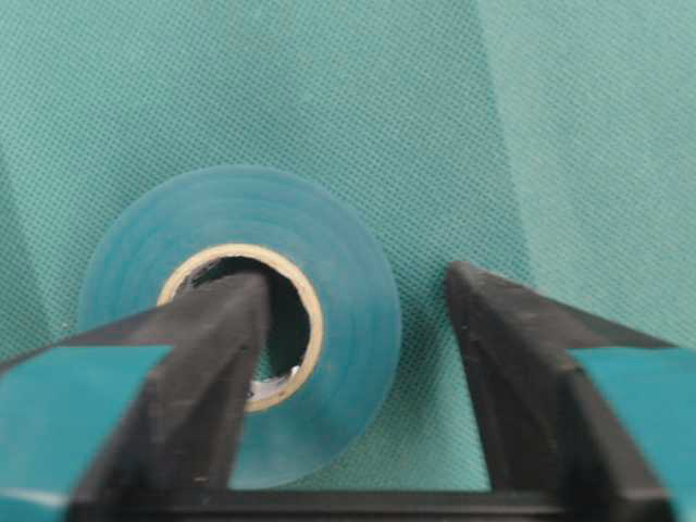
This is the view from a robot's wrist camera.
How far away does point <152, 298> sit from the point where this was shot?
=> 15.1 centimeters
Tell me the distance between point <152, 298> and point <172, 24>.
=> 6.5 centimeters
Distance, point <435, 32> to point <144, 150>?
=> 7.4 centimeters
